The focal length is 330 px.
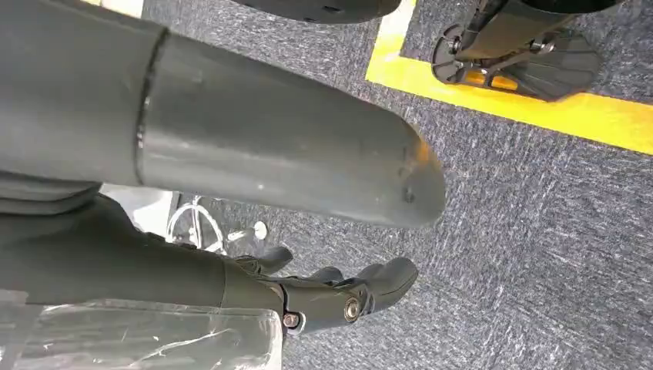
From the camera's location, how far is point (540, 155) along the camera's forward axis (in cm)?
51.6

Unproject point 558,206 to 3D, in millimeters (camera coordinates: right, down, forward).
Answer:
(355, 30, 506)

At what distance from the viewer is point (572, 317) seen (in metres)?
0.506

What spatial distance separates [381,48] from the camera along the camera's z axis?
67.7cm

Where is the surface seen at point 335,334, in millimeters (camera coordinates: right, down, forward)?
(20, 348, 788)

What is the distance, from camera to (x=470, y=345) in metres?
0.601

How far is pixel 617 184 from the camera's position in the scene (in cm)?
46.3

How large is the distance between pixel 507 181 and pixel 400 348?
1.308ft

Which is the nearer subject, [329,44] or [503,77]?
[503,77]

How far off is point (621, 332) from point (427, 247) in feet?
0.974

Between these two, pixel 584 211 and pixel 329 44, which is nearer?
pixel 584 211

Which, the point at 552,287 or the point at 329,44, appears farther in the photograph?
the point at 329,44

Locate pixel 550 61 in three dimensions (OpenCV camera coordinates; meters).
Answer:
(0.331, -0.187, 0.488)

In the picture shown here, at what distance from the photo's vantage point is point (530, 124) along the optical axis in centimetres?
52.3

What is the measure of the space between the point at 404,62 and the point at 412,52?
0.074 ft

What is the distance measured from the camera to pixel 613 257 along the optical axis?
472 mm

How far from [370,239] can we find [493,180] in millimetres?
273

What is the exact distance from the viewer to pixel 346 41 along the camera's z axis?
2.384 ft

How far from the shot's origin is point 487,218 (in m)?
0.569

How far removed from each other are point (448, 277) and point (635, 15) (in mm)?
472

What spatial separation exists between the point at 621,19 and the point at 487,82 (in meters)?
0.175
